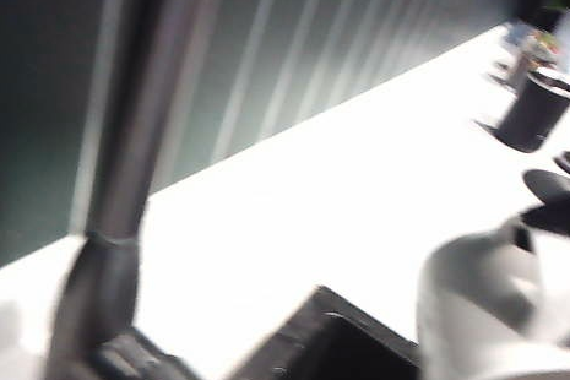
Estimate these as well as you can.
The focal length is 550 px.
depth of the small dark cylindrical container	0.849 metres
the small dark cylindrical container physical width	0.068 metres
